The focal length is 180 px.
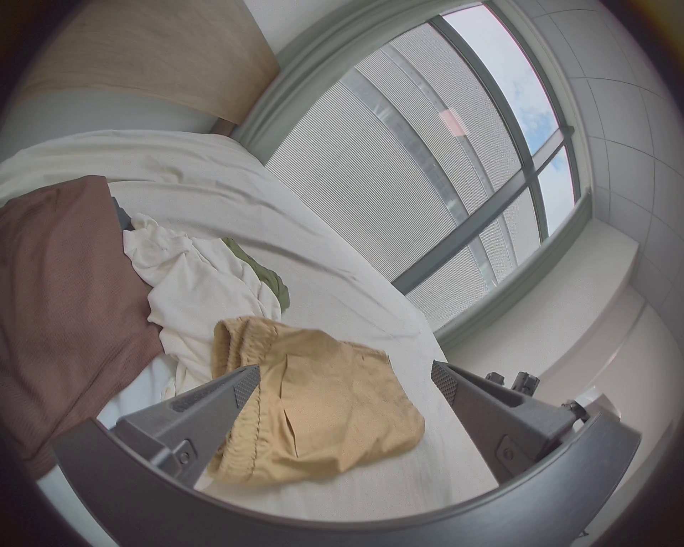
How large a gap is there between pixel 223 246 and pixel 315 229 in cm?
55.0

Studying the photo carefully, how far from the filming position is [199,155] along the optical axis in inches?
16.80

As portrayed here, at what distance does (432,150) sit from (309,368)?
4.560ft

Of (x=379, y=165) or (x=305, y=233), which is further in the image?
(x=379, y=165)

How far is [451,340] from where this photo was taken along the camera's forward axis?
1655 mm

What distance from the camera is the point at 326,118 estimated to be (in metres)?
0.88

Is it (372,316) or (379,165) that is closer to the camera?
(372,316)

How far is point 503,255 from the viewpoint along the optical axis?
4.375 ft

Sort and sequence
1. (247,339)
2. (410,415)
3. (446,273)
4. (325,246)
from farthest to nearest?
1. (446,273)
2. (325,246)
3. (410,415)
4. (247,339)

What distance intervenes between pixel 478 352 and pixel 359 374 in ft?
6.30

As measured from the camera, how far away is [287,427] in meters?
0.15

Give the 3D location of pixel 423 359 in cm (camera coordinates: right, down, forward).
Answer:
(37.4, 39.0, 75.2)

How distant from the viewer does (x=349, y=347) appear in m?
0.40

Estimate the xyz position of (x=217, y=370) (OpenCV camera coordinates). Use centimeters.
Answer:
(-11.6, 9.1, 14.1)

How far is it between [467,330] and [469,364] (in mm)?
375

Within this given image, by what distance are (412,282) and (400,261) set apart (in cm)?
18.7

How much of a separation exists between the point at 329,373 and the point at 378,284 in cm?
78.1

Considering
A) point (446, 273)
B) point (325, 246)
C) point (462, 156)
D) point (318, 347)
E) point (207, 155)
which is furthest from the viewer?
point (446, 273)

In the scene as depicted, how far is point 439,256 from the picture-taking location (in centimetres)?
134.0

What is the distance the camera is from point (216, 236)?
0.31 m

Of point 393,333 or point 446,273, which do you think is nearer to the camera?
point 393,333

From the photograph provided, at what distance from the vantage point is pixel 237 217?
41.0cm

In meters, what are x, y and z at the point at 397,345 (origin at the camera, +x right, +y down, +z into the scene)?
(0.208, 0.264, 0.638)
